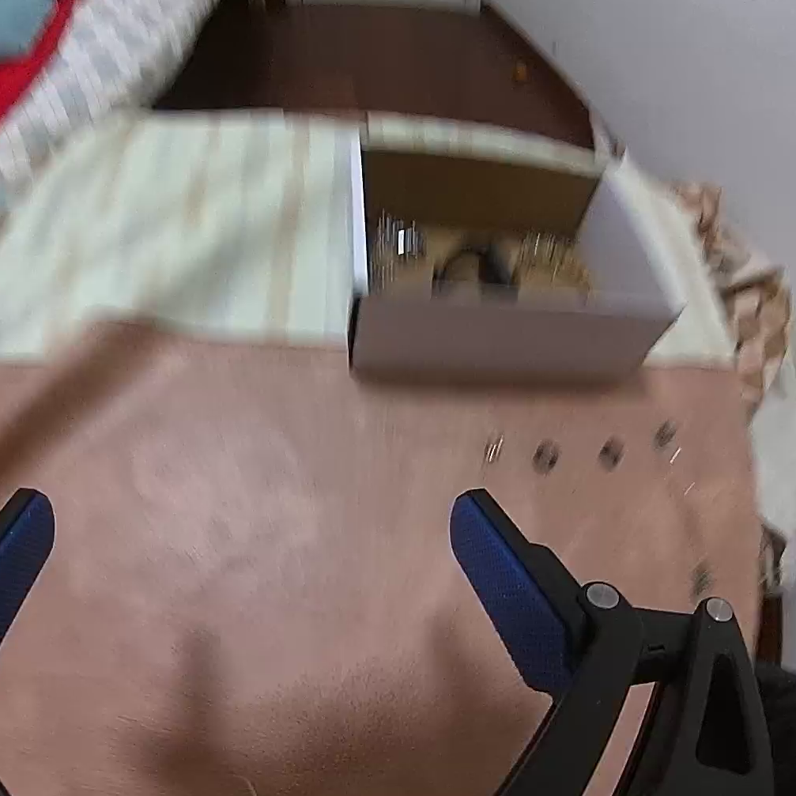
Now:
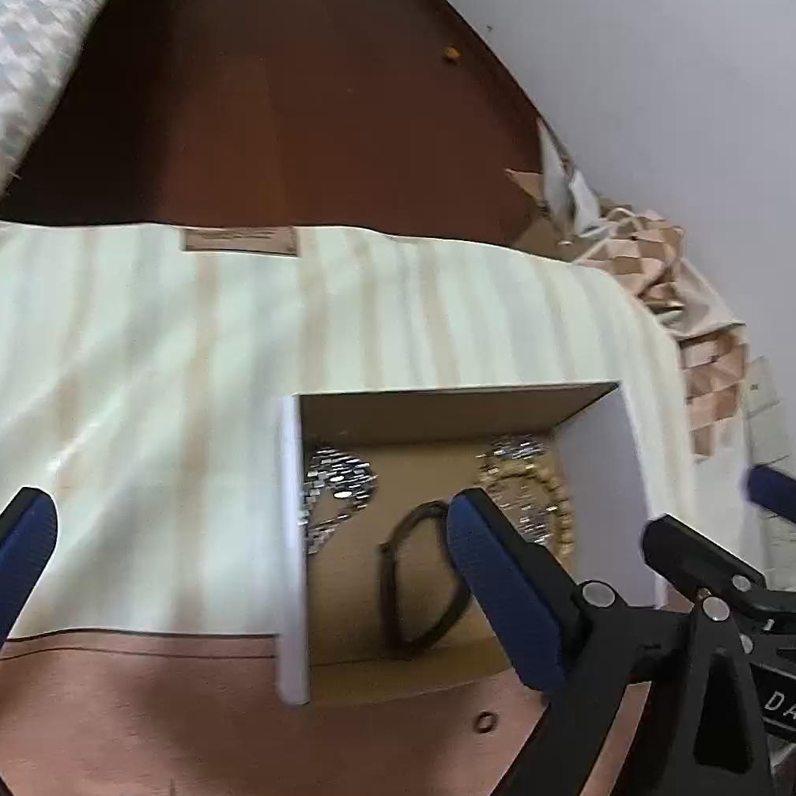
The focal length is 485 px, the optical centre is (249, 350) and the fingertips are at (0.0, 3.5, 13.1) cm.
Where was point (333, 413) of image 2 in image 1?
[391, 174]
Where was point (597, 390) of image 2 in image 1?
[594, 173]
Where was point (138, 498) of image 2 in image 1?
[244, 236]
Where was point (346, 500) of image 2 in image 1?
[404, 253]
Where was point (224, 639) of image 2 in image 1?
[305, 335]
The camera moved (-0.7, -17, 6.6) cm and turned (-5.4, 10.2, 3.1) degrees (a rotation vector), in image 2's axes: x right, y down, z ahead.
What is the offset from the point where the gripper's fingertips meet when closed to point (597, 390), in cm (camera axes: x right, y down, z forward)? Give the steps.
Match in image 1: (594, 173)
Lens distortion: too large to triangulate
Depth by eye ~ 20.2 cm
Right of the camera ~ 17.9 cm
Down from the camera ~ 2.0 cm
From the fingertips = (right, down, depth) - fingertips = (17.9, 2.0, 20.2) - (0.0, 3.5, 13.1) = (17.9, -1.5, 7.1) cm
Would the fingertips close on that exact spot? no
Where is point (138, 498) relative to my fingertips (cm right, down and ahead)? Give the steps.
Match in image 1: (244, 236)
Lens distortion: small
Corrected for the turn = (244, 236) rotated by (5.4, -10.2, -3.1) degrees = (147, 187)
Disparity in y = 187 - 498 = -311 px
Pixels from centre = 187 - 350 = -163 px
Depth = (focal length * move down - pixels from centre * move ahead) / disparity = (485 * (-17) - (-163) * 6.6) / (-311) = (-8245 - (-1075.8)) / (-311) = -7169.2 / (-311) = 23.1 cm
Right of the camera ~ -5.5 cm
Down from the camera ~ 7.4 cm
From the fingertips = (right, down, depth) - fingertips = (-5.5, 7.4, 23.1) - (0.0, 3.5, 13.1) = (-5.5, 3.9, 10.0) cm
Would the fingertips close on that exact spot? no
